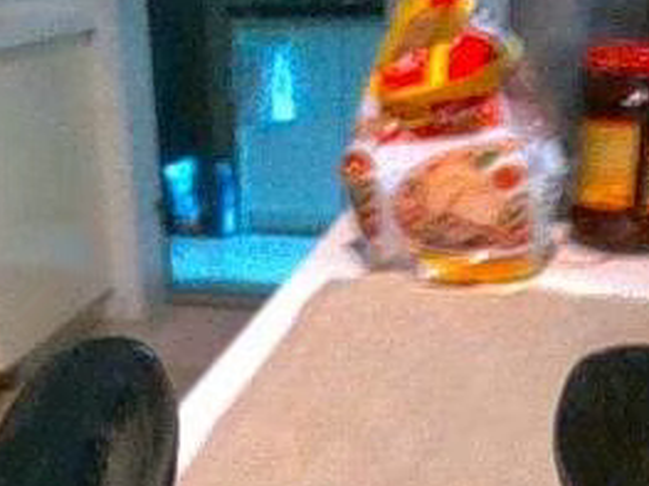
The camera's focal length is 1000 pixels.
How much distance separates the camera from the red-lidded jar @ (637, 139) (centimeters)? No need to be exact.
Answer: 53 centimeters.
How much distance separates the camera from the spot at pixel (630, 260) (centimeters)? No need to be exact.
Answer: 54 centimeters.
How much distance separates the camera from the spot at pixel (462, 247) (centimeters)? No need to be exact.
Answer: 49 centimeters.
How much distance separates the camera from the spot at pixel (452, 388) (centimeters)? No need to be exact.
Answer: 39 centimeters.
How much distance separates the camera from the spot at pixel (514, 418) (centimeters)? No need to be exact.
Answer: 37 centimeters.
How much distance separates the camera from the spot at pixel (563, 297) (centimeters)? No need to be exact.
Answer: 48 centimeters.
